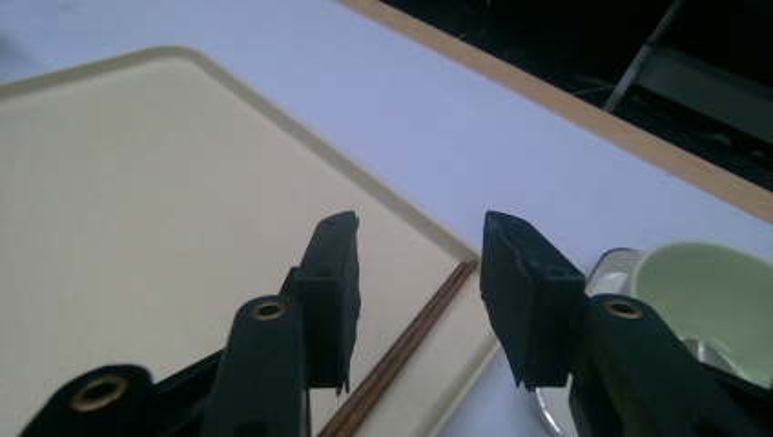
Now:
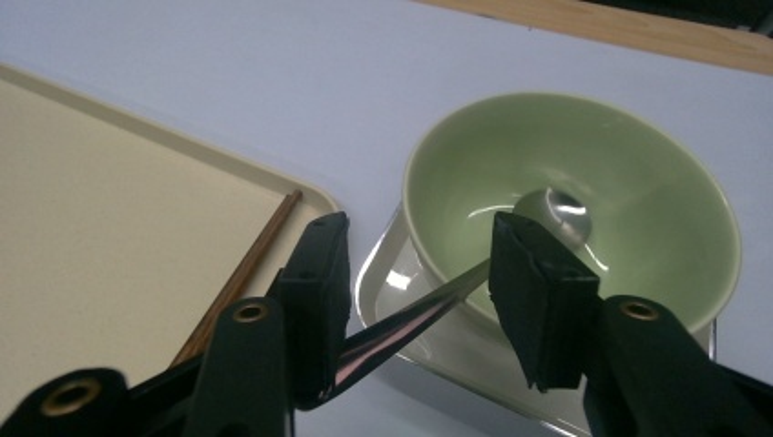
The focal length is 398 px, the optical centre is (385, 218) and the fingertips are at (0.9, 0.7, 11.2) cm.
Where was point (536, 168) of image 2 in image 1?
[699, 320]
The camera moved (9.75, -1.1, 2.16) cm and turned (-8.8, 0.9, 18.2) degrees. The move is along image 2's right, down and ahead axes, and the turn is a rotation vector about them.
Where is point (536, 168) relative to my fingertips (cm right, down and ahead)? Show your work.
Match in image 1: (699, 320)
Lens distortion: small
Without the rotation = (699, 320) rotated by (8.8, -0.9, -18.2) degrees = (693, 158)
Shift in x = 693 - 536 = 157 px
Pixels from centre = 693 - 385 = 308 px
Depth = (focal length · move right - pixels from centre · move ahead) / shift = (398 · 9.75 - 308 · 2.16) / 157 = (3880.5 - 665.28) / 157 = 3215.22 / 157 = 20.5 cm
Right of the camera = (x - centre x) · depth / focal length = (536 - 385) · 20.5 / 398 = 7.8 cm
Down from the camera = (y - centre y) · depth / focal length = (168 - 218) · 20.5 / 398 = -2.6 cm
From the fingertips = (right, down, depth) - fingertips = (7.8, -2.6, 20.5) - (0.9, 0.7, 11.2) = (6.9, -3.3, 9.3) cm
Would the fingertips close on that exact spot? no
